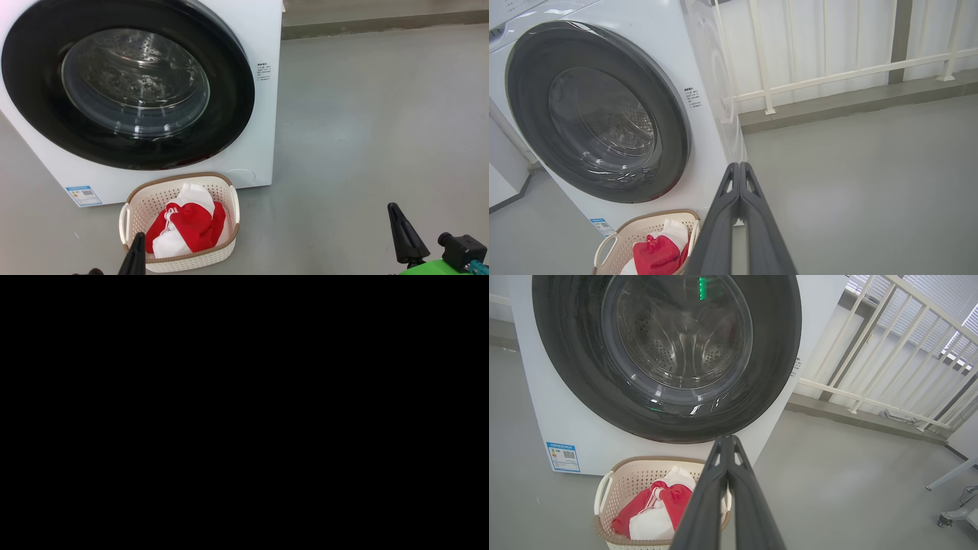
The nearer to the camera, of the drum at (x=680, y=348) and the point at (x=855, y=313), is the drum at (x=680, y=348).
Going straight from the pale railing at (x=893, y=353) to the drum at (x=680, y=348) covers 76.5 inches.
For the pale railing at (x=893, y=353) versus the point at (x=613, y=293), the deeper object is the pale railing at (x=893, y=353).
The point at (x=787, y=439) sits 45.5 inches from the camera.
The estimated depth of the point at (x=830, y=363) from the camera is 65.1 inches.
As the crow flies, the point at (x=942, y=394) to the point at (x=855, y=313) is 62.6 inches.
Comparing how far the point at (x=759, y=435) and the point at (x=942, y=394) are from the camera, the farther is the point at (x=942, y=394).
